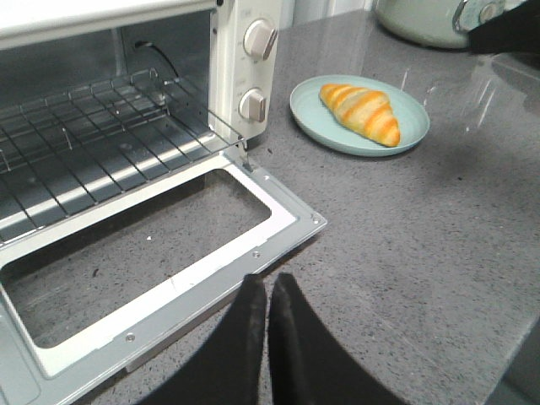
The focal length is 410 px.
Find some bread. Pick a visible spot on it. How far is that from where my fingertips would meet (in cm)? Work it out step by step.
Where the fingertips would meet: at (269, 303), depth ≈ 11.6 cm
Bread: at (360, 109), depth ≈ 57.2 cm
Ahead = object depth - fingertip depth = 57.2 - 11.6 = 45.6 cm
Right of the fingertips ≈ 12.4 cm
Down from the fingertips ≈ -13.8 cm
Distance = sqrt(ahead^2 + right^2 + down^2) = sqrt(45.6^2 + 12.4^2 + (-13.8)^2) = 49.2 cm
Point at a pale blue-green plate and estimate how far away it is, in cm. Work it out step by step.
Pixel: (314, 117)
Edges: (291, 102), (427, 129)
Apparent size = sqrt((427 - 291)^2 + (129 - 102)^2) = 139 px
True size ≈ 19.9 cm
Distance = focal length * true size / apparent size = 410 * 19.9 / 139 = 58.7 cm
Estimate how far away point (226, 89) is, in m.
0.433
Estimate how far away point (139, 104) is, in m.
0.505
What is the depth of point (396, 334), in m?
0.358
